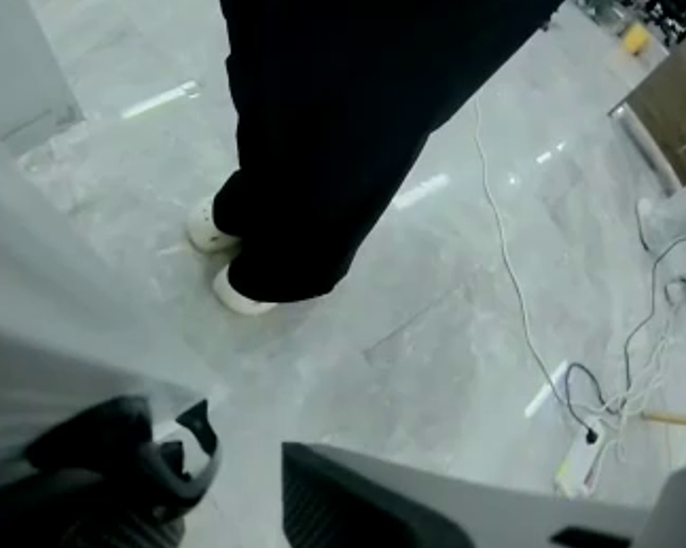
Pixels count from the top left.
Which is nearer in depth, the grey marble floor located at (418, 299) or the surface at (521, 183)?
the grey marble floor located at (418, 299)
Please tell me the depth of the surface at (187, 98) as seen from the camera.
76.4 centimeters
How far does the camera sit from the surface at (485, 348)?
77.0 centimeters
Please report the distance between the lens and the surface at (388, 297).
72.9 centimeters
